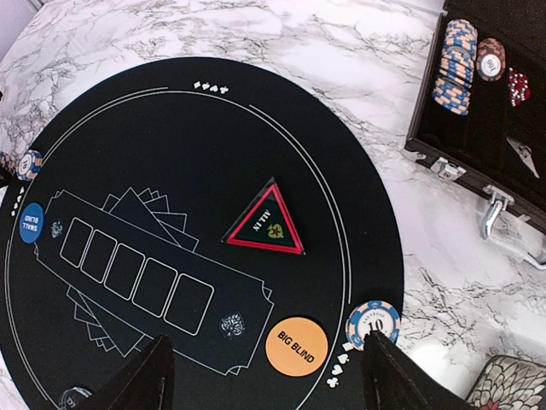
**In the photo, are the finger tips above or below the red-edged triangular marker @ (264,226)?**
Below.

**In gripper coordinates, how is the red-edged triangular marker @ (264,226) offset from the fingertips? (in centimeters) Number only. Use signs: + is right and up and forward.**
[-0.1, -3.4, 14.4]

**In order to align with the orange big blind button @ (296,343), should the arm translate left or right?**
right

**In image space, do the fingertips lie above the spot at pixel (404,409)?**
Yes.

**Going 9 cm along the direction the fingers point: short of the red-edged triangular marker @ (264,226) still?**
Yes.

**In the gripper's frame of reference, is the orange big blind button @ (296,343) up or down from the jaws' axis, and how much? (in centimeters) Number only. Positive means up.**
-10.4

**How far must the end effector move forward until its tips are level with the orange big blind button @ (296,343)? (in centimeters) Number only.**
8.1

